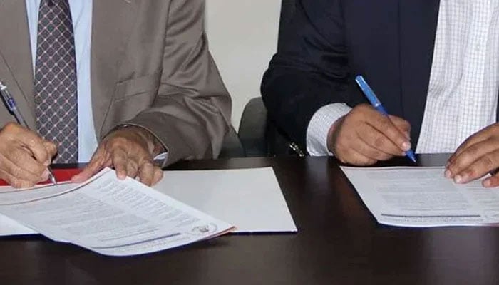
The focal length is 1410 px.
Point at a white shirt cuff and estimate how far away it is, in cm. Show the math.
Location: (323, 127)
Opposite edges: (309, 154), (336, 103)
Size in pixels = sqrt((336 - 309)^2 + (154 - 103)^2) = 58 px
Physical size ≈ 8.8 cm
Depth = focal length * physical size / size in pixels = 1410 * 8.8 / 58 = 213.9 cm
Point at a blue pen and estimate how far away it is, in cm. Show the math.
Location: (377, 105)
Opposite edges: (357, 75), (415, 162)
Size in pixels = sqrt((415 - 357)^2 + (162 - 75)^2) = 105 px
Physical size ≈ 15.2 cm
Depth = focal length * physical size / size in pixels = 1410 * 15.2 / 105 = 204.1 cm
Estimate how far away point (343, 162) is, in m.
2.007
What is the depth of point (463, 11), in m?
2.201
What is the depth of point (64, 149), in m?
2.082
